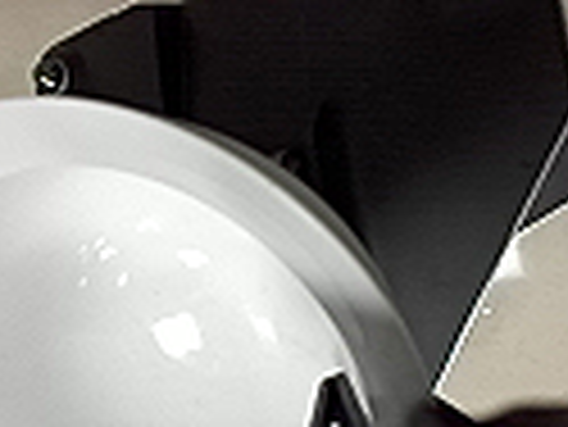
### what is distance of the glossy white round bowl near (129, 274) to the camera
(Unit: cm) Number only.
15.7

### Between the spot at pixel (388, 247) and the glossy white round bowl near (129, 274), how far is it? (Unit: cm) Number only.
26.9

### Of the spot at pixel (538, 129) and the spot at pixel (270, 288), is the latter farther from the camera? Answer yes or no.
No

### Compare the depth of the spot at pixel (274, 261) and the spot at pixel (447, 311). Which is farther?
spot at pixel (447, 311)

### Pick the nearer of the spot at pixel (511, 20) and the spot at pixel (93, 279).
spot at pixel (93, 279)

